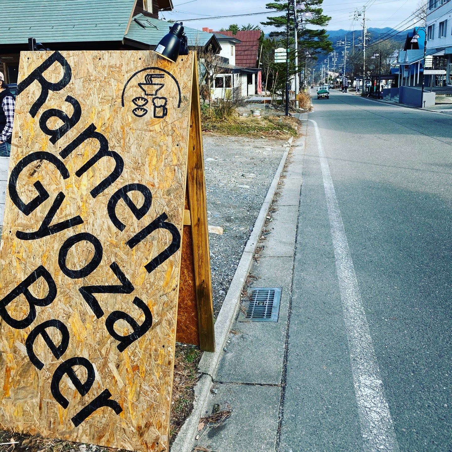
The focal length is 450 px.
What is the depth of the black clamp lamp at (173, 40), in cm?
256.2
